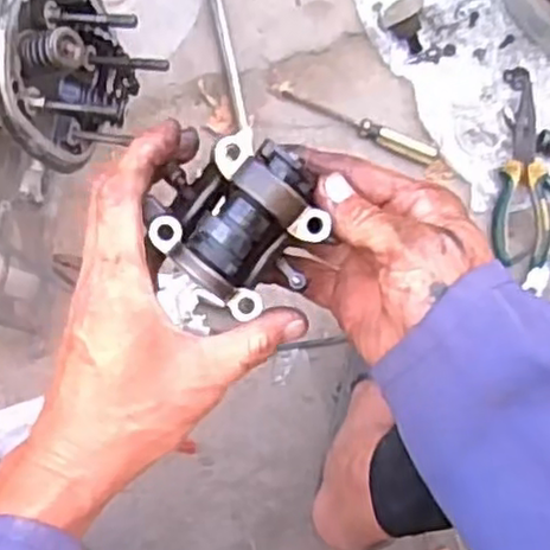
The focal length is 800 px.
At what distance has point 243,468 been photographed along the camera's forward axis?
76.9 cm

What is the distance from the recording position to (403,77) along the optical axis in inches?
33.09

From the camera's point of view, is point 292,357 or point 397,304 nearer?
point 397,304

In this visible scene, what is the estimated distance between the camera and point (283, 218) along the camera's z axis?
1.233 ft

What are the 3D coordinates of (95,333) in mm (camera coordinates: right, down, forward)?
(-80, 26, 351)

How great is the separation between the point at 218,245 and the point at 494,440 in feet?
0.50

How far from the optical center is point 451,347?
355mm

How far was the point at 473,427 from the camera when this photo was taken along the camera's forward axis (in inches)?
14.19

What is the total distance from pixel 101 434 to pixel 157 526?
1.389ft

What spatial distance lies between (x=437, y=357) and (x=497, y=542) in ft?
0.32

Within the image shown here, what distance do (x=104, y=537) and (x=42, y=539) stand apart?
0.42 meters

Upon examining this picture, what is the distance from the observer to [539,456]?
35.8cm

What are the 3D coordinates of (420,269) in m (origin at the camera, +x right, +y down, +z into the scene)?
(0.063, -0.002, 0.363)

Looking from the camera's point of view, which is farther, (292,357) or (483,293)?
(292,357)

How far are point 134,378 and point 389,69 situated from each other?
0.58 m

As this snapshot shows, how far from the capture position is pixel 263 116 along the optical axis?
0.82m

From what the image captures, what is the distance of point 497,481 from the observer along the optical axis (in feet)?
1.20

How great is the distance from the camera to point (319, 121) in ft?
2.66

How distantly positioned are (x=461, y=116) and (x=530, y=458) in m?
0.54

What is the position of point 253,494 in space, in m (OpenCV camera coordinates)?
(-0.022, 0.214, 0.767)
